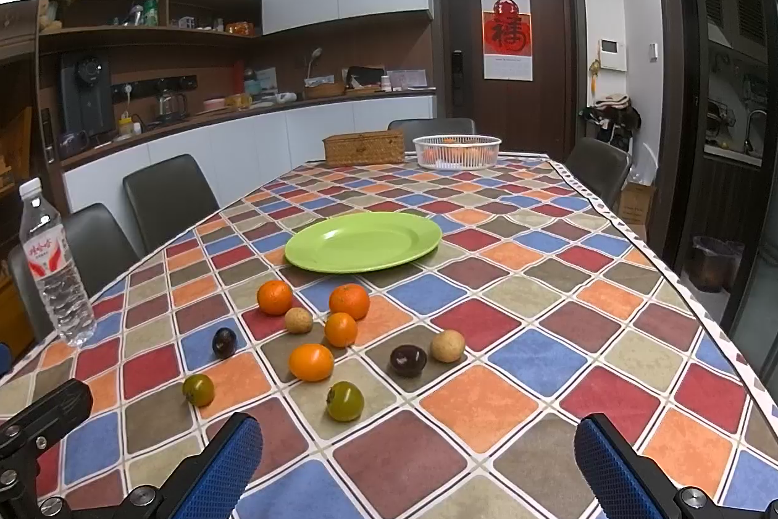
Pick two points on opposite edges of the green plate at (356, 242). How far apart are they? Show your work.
Actual size ≈ 21.7 cm
Edge pixels: (284, 251), (442, 233)
Size in pixels = √((442 − 284)² + (251 − 233)²) = 159 px
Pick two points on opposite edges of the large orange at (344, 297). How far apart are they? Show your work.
Actual size ≈ 3.8 cm
Edge pixels: (331, 293), (368, 306)
Size in pixels = √((368 − 331)² + (306 − 293)²) = 39 px
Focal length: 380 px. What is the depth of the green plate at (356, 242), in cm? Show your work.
Distance = focal length × actual size / size in pixels = 380 × 21.7 / 159 = 51.9 cm
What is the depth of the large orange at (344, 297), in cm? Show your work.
Distance = focal length × actual size / size in pixels = 380 × 3.8 / 39 = 37.0 cm
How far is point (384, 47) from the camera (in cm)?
197.9
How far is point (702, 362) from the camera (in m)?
0.28
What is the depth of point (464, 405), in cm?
27.0
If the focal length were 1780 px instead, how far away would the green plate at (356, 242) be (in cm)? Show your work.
Distance = focal length × actual size / size in pixels = 1780 × 21.7 / 159 = 242.9 cm
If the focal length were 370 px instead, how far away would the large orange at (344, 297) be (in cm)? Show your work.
Distance = focal length × actual size / size in pixels = 370 × 3.8 / 39 = 36.1 cm
